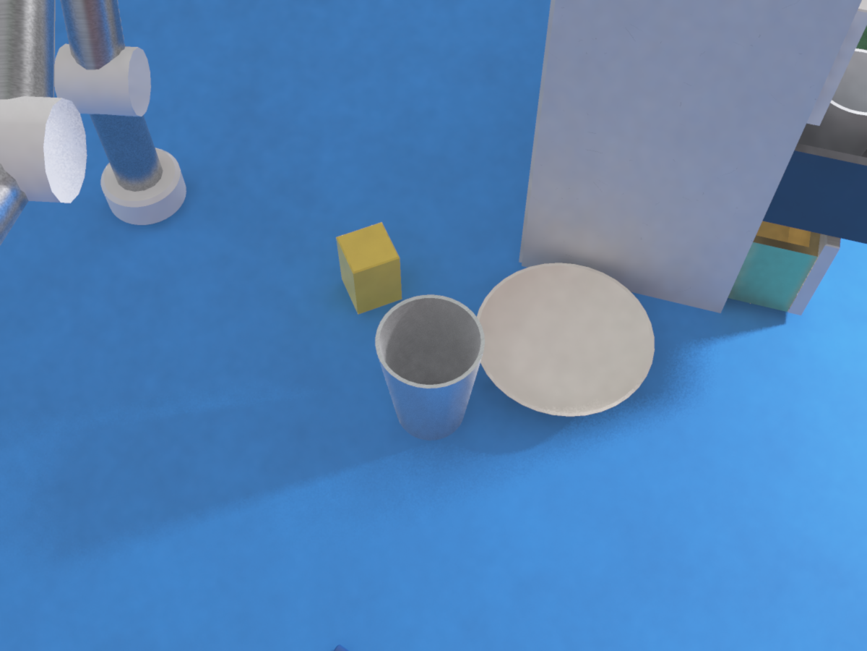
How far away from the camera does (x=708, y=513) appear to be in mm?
795

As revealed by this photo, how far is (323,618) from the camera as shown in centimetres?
75.0

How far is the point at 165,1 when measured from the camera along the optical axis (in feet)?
3.701

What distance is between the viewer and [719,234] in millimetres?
812

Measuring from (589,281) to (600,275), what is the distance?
0.013 meters

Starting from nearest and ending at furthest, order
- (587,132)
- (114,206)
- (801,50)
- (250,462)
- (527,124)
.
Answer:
(801,50)
(587,132)
(250,462)
(114,206)
(527,124)

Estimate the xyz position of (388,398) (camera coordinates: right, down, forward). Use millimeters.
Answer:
(-39, 64, 852)

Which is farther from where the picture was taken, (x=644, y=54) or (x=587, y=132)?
(x=587, y=132)

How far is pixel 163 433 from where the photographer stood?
834 mm

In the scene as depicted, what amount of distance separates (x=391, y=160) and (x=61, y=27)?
1.401 ft

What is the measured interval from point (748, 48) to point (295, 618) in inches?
20.69

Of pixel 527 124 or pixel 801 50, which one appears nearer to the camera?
pixel 801 50

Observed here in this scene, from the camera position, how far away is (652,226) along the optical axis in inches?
32.60

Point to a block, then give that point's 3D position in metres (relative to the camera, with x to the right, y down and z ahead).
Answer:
(370, 267), at (-0.055, -0.050, 0.846)

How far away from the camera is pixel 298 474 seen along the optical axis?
814 mm

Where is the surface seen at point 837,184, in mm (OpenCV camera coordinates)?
(308, -108, 747)

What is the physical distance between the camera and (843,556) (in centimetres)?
77.6

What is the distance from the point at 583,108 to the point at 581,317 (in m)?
0.218
